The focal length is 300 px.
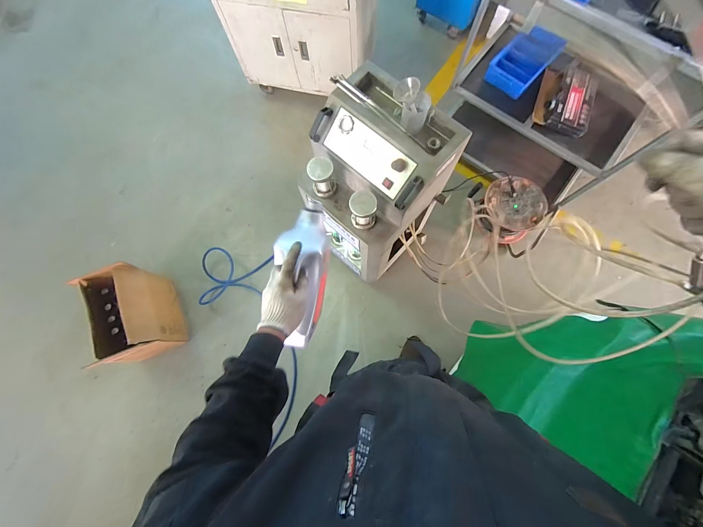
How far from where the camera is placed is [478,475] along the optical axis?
0.251 m

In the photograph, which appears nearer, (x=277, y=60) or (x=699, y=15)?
(x=699, y=15)

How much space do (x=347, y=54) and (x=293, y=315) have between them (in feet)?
5.092

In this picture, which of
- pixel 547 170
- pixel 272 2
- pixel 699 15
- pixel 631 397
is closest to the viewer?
pixel 631 397

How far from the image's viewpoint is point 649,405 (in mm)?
730

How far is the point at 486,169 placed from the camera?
171.9cm

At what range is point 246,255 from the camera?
1707 mm

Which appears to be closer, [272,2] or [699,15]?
[699,15]

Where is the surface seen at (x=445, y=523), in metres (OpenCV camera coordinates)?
(0.065, 0.180, 0.209)

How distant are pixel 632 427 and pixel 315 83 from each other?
2022 mm

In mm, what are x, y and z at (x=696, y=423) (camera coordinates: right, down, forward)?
(1007, 467, 874)

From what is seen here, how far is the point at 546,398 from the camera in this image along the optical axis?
0.802 m

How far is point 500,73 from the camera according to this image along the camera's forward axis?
143.8cm

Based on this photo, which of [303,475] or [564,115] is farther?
[564,115]

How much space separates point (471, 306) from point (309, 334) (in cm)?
90.7

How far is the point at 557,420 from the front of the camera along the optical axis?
2.537ft

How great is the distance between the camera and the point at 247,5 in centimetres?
148.0

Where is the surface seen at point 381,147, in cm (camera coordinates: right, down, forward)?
(8.9, -34.4, 89.2)

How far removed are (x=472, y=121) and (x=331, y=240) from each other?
3.983ft

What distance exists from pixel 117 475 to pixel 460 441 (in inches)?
75.37

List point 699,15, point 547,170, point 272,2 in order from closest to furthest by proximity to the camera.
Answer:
point 699,15 < point 272,2 < point 547,170

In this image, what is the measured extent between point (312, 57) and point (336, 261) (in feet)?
3.698

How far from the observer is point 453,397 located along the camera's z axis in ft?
1.281
